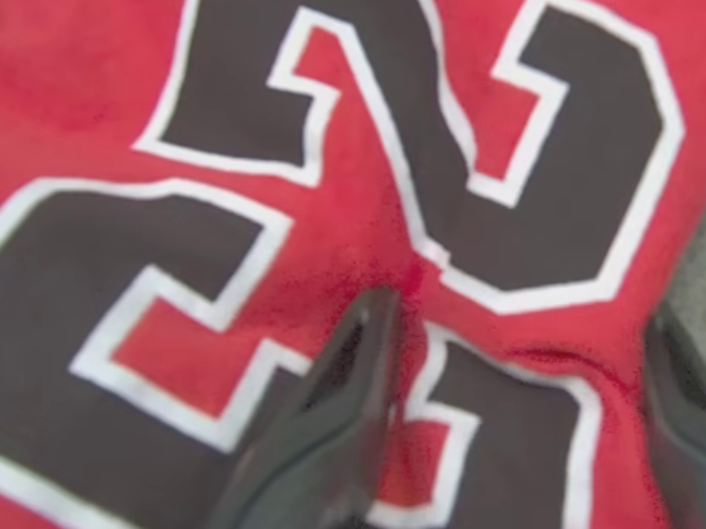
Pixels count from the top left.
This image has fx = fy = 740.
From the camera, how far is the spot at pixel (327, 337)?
0.095 metres
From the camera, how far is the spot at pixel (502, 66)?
0.097 metres
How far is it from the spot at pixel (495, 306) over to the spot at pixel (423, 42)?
0.041 metres
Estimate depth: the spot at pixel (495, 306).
0.090 metres
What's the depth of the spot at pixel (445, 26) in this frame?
0.103 metres
